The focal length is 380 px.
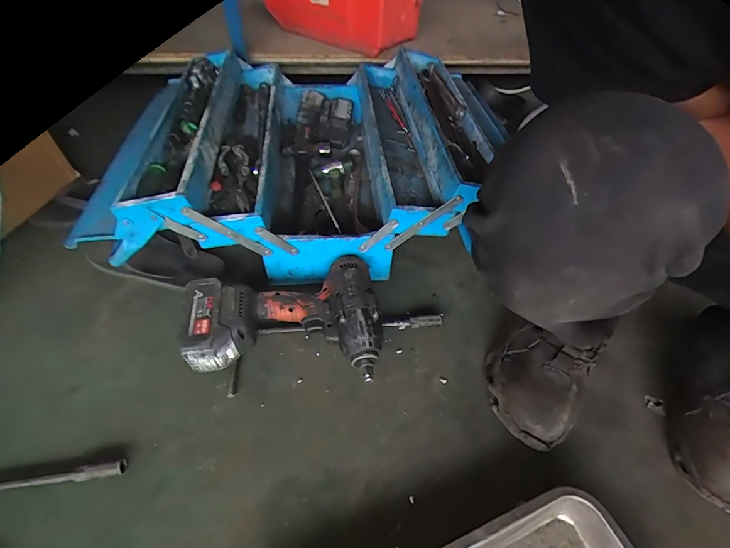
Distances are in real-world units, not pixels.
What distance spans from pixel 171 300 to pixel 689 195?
62.3 cm

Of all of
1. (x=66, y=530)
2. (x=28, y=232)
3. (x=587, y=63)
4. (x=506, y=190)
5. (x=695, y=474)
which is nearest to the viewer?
(x=506, y=190)

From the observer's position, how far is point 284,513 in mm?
420

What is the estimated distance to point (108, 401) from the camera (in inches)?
19.62

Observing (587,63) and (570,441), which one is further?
(570,441)

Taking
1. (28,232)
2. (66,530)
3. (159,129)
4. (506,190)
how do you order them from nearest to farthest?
(506,190) → (66,530) → (159,129) → (28,232)

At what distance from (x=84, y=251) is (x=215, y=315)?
0.307 metres

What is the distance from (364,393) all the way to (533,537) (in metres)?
0.244

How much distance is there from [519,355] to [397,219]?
0.818 ft

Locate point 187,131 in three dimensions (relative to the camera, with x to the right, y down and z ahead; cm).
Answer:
(-30.6, -24.5, 66.0)

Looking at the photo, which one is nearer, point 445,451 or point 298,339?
point 445,451

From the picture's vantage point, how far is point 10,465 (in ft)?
1.472

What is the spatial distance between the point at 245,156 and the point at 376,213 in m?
0.261

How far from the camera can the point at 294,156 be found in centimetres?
85.3

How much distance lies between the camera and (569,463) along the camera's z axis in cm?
47.0

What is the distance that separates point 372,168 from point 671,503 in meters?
0.709

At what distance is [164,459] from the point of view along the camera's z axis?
17.85 inches

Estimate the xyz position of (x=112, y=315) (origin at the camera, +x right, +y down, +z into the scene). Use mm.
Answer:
(-387, 64, 587)

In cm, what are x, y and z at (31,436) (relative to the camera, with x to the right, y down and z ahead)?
(-41.1, 20.0, 47.2)

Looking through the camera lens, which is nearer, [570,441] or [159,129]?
[570,441]

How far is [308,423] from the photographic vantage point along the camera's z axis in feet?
1.609

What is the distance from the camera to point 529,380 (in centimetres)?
49.0

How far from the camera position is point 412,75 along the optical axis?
2.484ft
